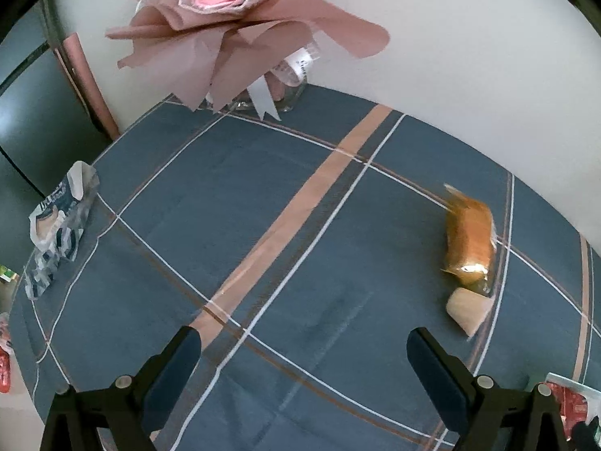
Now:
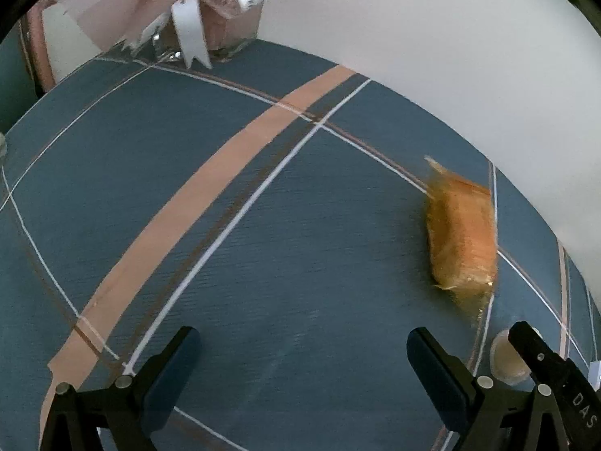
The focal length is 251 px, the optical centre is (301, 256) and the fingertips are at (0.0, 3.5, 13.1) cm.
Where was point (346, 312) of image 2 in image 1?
[390, 292]
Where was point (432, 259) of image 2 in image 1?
[448, 256]
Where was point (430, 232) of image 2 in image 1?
[448, 237]
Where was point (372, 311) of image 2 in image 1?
[407, 291]
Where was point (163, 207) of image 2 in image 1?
[267, 230]
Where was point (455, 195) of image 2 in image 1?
[463, 210]
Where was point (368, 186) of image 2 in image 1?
[404, 208]
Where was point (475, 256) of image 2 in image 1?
[474, 252]
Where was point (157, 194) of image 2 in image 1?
[259, 221]
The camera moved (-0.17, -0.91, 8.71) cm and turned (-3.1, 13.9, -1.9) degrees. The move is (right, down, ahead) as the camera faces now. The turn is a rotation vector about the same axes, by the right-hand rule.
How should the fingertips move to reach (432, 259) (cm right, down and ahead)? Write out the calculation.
Same point in image 1: (448, 256)
Lens distortion: too large to triangulate
Depth by eye ≈ 15.1 cm
Right of the camera ≈ 8.8 cm
Down from the camera ≈ 0.2 cm
From the fingertips = (right, down, depth) - fingertips = (8.8, 0.2, 15.1) - (0.0, 3.5, 13.1) = (8.8, -3.3, 2.0) cm
Would closing now pinch that exact spot? no
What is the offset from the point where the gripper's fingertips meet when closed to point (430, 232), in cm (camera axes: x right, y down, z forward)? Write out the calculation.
Same point in image 1: (448, 237)
Lens distortion: too large to triangulate
Depth by eye ≈ 16.3 cm
Right of the camera ≈ 9.3 cm
Down from the camera ≈ -1.7 cm
From the fingertips = (right, down, depth) - fingertips = (9.3, -1.7, 16.3) - (0.0, 3.5, 13.1) = (9.3, -5.2, 3.2) cm
Would closing now pinch that exact spot? no
